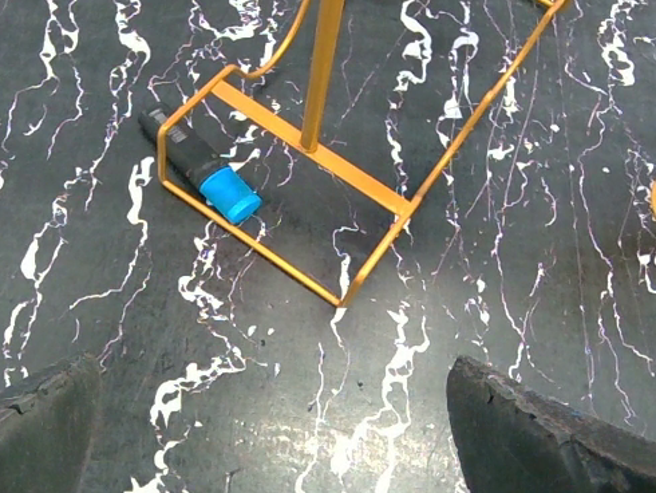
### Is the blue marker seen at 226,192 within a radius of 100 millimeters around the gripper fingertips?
No.

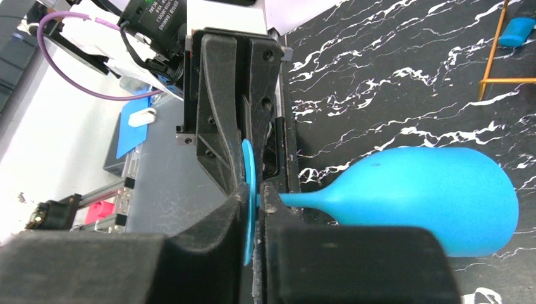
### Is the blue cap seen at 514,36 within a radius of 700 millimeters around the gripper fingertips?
Yes.

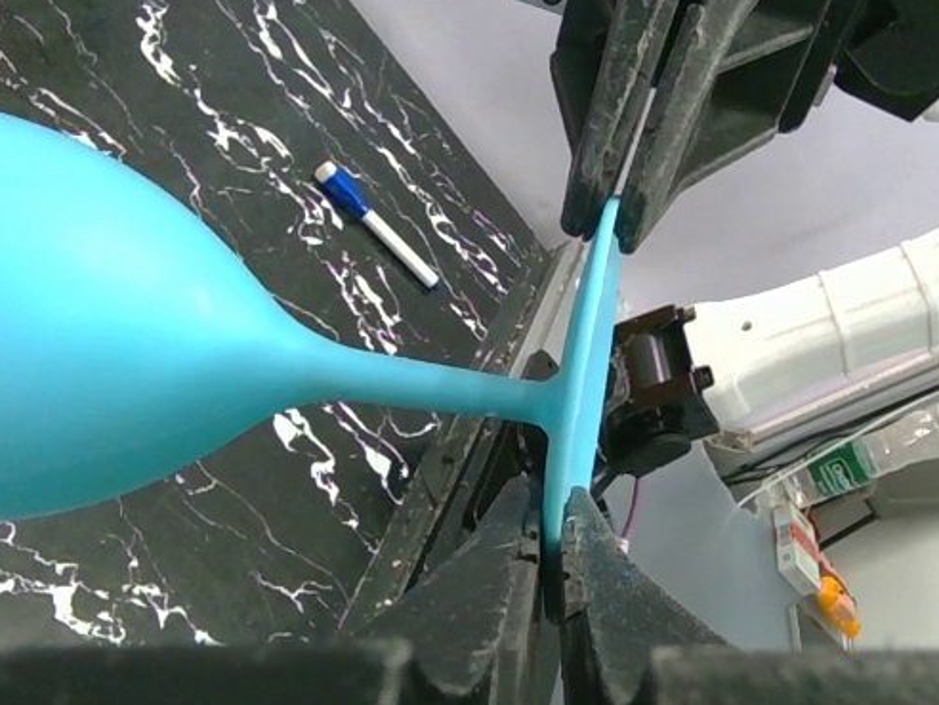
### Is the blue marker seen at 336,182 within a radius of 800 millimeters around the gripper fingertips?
Yes.

